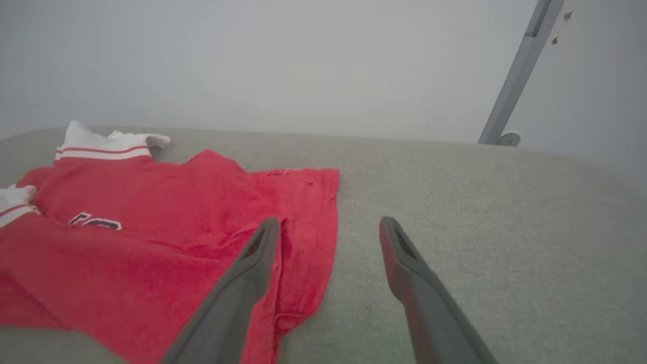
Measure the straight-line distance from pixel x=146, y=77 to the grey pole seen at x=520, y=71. 0.755 m
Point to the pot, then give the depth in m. I don't see a pot.
